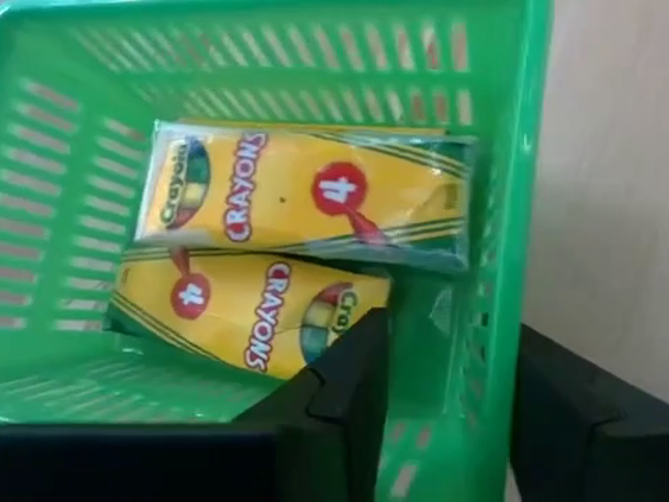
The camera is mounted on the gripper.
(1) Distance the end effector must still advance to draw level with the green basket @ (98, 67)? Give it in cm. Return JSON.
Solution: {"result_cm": 5.8}
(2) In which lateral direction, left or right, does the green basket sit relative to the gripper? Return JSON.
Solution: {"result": "left"}
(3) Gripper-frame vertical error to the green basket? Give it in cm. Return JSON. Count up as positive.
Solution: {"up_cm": 6.3}
